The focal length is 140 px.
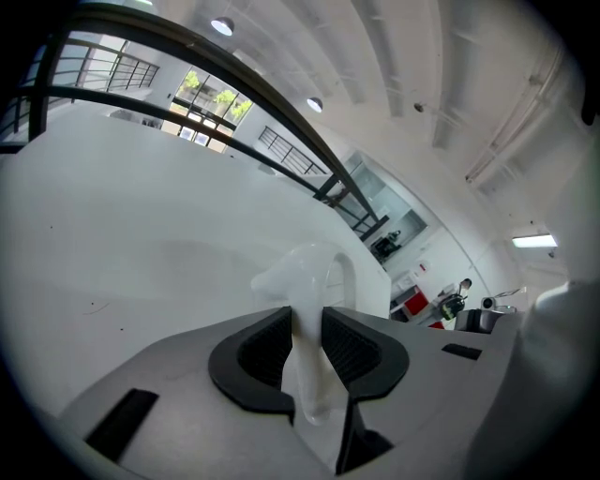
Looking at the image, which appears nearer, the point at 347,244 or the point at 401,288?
the point at 347,244

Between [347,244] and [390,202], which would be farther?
[390,202]

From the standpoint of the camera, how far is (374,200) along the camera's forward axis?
17.512 ft

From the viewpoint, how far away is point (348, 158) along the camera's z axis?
4.67 metres

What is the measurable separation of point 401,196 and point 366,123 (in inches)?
118.54

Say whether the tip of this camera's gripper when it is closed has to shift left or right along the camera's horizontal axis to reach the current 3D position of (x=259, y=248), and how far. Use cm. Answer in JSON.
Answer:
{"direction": "left", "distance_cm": 8.0}

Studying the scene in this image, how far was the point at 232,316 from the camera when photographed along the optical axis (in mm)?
126

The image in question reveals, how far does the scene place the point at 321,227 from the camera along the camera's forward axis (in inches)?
20.67

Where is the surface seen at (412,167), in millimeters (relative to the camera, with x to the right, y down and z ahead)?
(2997, -1972, 3059)

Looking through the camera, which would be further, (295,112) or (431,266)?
(431,266)

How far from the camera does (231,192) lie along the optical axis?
28.4 centimetres

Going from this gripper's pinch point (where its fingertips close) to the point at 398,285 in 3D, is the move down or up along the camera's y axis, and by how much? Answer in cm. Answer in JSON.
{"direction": "down", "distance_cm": 109.1}

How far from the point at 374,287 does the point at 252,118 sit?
808.6 centimetres

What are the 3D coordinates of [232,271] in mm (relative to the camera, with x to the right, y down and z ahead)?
(-87, 40, 164)

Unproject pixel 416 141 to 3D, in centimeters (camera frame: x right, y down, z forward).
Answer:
(324.7, -279.8, 288.0)

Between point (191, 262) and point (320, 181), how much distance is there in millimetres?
3290

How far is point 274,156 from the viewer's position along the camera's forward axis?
5.81 m

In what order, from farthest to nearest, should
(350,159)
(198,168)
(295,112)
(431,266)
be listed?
(350,159), (431,266), (295,112), (198,168)

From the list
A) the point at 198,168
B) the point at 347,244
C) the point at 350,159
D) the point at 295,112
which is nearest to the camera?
the point at 198,168

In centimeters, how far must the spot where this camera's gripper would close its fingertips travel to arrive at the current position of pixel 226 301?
9.2

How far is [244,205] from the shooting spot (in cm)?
28.4

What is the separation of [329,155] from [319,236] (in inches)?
19.55

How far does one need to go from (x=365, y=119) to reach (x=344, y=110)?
933 millimetres

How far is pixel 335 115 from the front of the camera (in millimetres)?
4145

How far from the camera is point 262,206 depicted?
13.14 inches

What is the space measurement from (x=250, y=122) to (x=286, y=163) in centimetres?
297.4

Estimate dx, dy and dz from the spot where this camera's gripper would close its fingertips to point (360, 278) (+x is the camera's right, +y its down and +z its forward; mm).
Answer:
(190, 83, 345)
